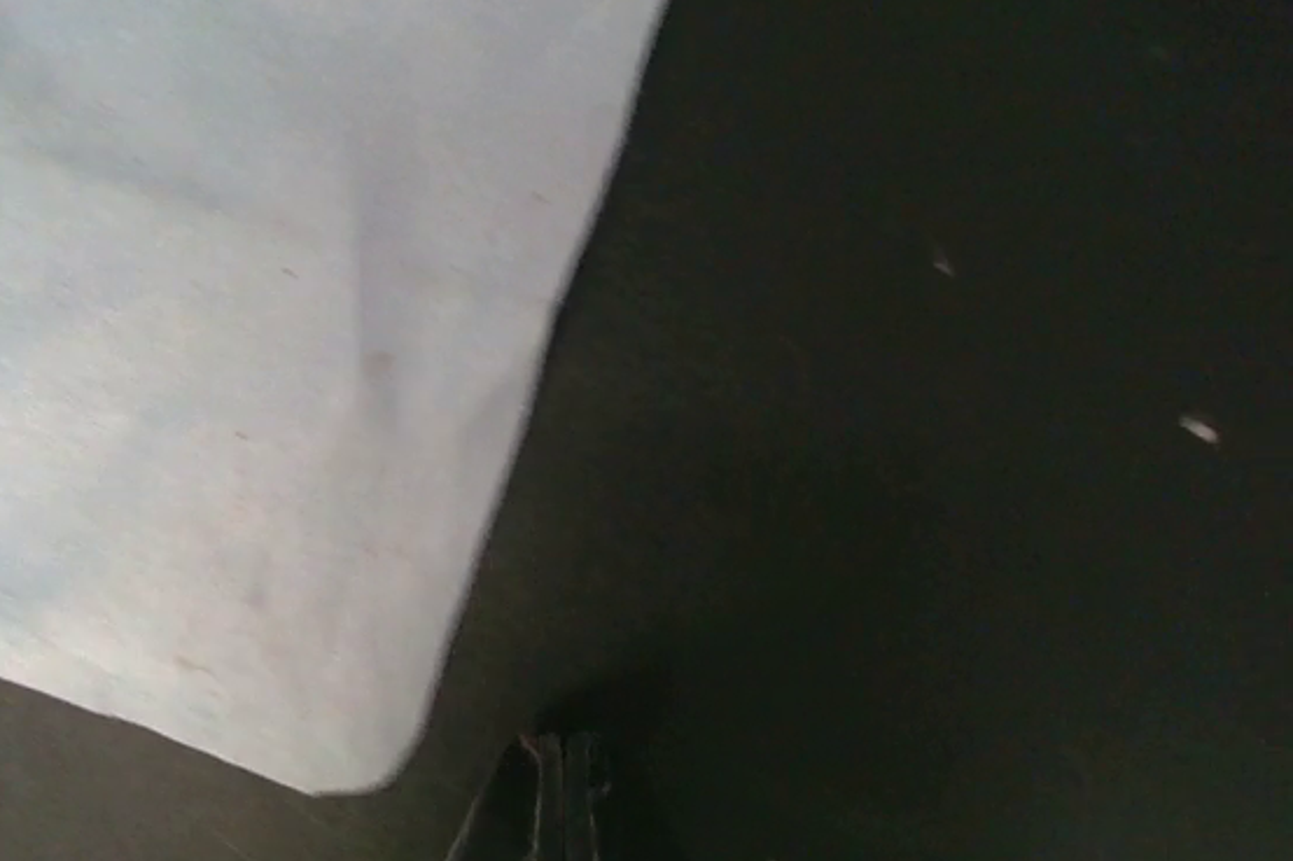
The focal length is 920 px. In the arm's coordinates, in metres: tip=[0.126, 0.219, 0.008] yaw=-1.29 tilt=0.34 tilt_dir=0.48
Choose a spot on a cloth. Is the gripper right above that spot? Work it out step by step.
Cloth: at (197, 201)
Going straight down, the gripper lands at: (563, 785)
Offset right in the picture ≈ -0.037 m
Offset up in the picture ≈ 0.061 m
Picture right, in the arm's axes = (cos(yaw), sin(yaw)) = (cos(-1.29), sin(-1.29)) = (0.277, -0.961)
Picture up, in the arm's axes = (-sin(yaw), cos(yaw)) = (0.961, 0.277)
Move = offset right · picture right + offset up · picture up = -0.037 · (0.277, -0.961) + 0.061 · (0.961, 0.277) = (0.048, 0.052) m
Goal = tip + move = (0.126, 0.219) + (0.048, 0.052) = (0.174, 0.271) m
Distance to move = √(0.048² + 0.052²) = 0.071 m
Lined up (within 0.02 m)? 0.071 ≥ 0.02, so no
